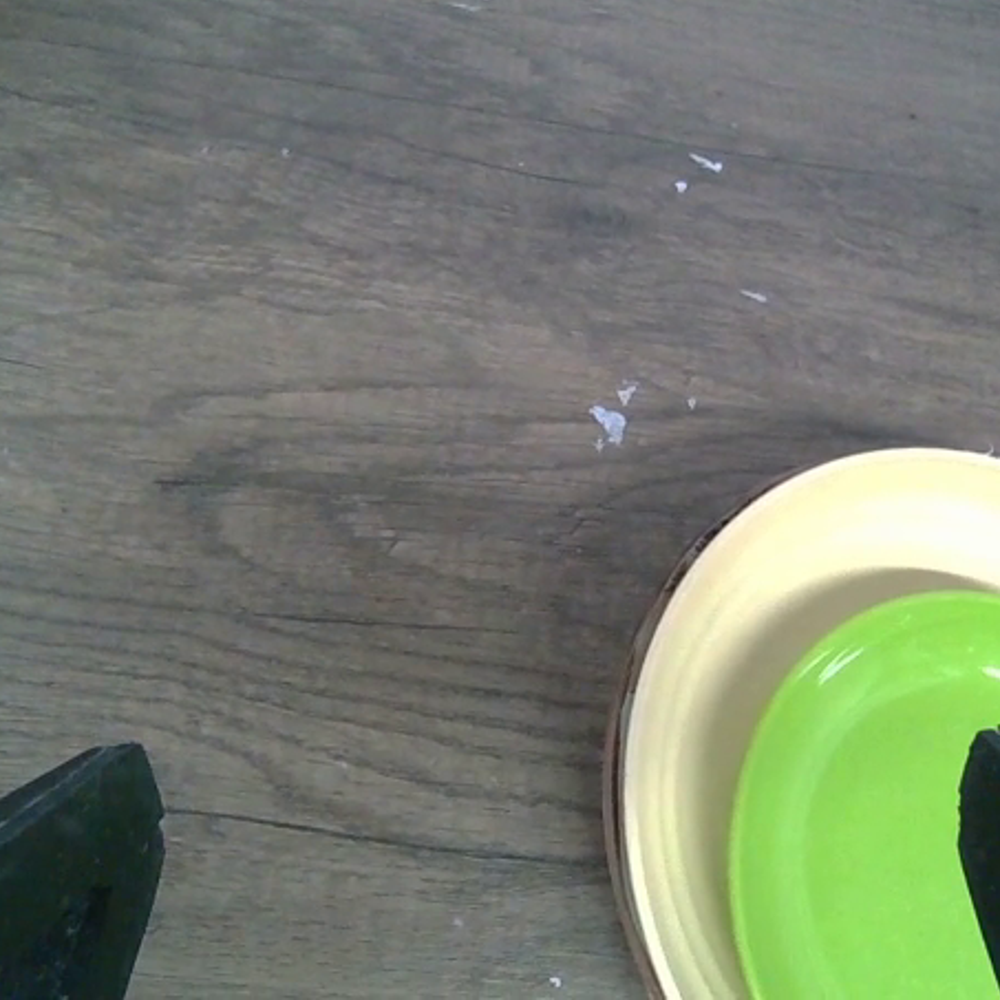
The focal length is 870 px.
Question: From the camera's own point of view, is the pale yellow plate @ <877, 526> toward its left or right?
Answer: Right

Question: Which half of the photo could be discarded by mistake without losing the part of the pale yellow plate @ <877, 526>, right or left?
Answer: Left

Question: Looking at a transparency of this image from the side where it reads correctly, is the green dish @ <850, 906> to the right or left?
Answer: Right

